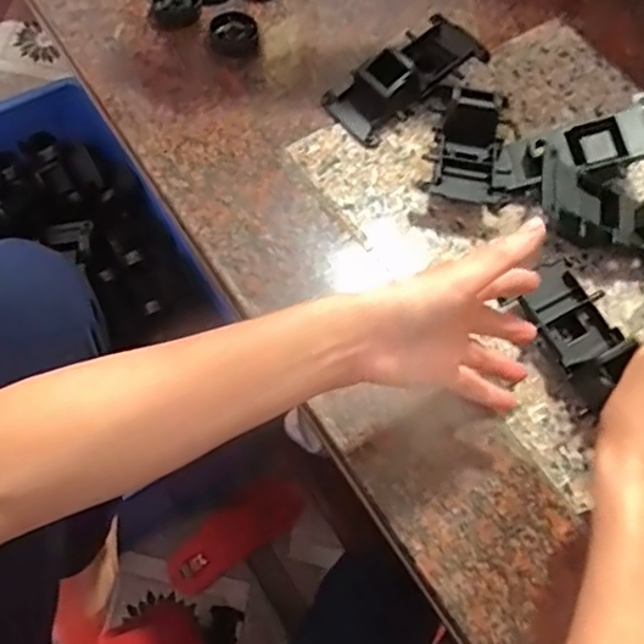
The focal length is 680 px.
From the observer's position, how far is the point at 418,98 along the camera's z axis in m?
0.626

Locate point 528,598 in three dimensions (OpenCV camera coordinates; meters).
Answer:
(0.134, 0.180, 0.448)

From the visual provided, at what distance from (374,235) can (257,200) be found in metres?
0.103

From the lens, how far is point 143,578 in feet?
3.342

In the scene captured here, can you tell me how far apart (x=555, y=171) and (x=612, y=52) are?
0.227m

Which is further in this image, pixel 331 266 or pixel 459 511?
pixel 331 266

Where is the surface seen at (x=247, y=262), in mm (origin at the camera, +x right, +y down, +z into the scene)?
(-60, -48, 542)

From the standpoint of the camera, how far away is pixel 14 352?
1.354ft

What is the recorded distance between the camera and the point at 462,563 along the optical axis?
45.5 centimetres

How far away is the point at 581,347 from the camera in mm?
520

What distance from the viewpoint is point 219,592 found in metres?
1.040

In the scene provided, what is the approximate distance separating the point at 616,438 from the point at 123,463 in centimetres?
26.2

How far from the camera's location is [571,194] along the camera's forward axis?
0.551 metres

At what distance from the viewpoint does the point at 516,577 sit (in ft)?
1.485

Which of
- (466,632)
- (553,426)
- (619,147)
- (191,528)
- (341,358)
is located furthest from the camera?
(191,528)

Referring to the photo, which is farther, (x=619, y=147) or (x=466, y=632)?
(x=619, y=147)

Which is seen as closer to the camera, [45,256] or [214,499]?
[45,256]

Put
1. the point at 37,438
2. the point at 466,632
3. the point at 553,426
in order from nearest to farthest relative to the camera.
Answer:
the point at 37,438 → the point at 466,632 → the point at 553,426

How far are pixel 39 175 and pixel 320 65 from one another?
453 mm

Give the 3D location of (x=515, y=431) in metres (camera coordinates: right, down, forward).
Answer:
(0.141, 0.080, 0.501)

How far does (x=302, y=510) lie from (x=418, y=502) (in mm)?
622

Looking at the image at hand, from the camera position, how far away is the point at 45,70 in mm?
1475

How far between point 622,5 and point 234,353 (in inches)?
25.23
